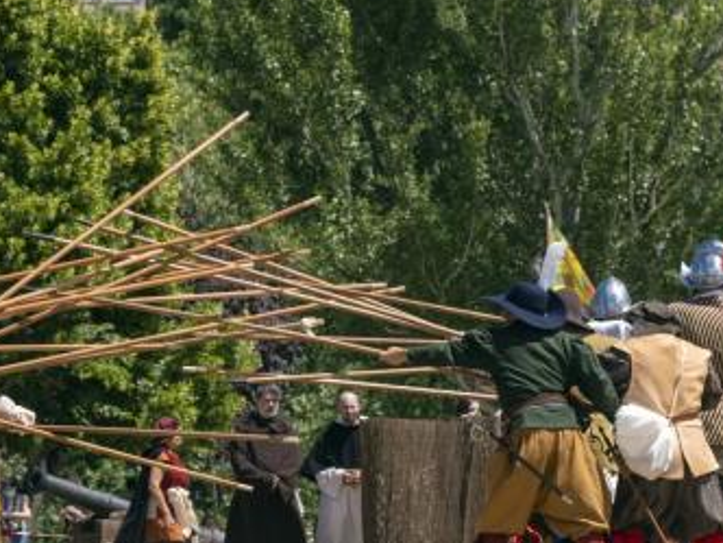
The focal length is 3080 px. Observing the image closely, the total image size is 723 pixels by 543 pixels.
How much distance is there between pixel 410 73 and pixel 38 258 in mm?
4665

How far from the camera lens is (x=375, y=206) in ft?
109

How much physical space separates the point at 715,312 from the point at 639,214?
16779 millimetres

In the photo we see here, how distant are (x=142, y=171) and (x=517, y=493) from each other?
20286 millimetres

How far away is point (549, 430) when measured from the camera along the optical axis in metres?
14.4

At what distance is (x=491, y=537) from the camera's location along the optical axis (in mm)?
14642

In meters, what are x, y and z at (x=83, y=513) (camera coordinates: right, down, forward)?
(-2.73, 2.38, 30.18)

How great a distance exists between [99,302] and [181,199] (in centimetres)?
2769

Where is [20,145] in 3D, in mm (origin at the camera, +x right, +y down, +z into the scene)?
(-3685, -1367, 33225)

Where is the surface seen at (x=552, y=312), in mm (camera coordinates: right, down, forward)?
(897, 195, 14574)

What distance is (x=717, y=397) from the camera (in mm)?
15461

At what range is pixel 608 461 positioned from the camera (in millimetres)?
16111

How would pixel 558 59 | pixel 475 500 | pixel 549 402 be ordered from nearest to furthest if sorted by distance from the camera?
pixel 549 402
pixel 475 500
pixel 558 59

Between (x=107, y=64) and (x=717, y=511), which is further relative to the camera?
(x=107, y=64)

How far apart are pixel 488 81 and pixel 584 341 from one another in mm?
17973

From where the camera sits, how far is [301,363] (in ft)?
106

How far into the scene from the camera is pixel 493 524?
14.5 m

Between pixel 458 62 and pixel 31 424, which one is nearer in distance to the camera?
pixel 31 424

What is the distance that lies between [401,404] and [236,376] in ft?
58.3

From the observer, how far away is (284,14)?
33.1 meters

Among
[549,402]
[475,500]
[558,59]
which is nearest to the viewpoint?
[549,402]

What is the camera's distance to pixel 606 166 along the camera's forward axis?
106 feet

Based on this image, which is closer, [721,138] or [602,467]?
[602,467]
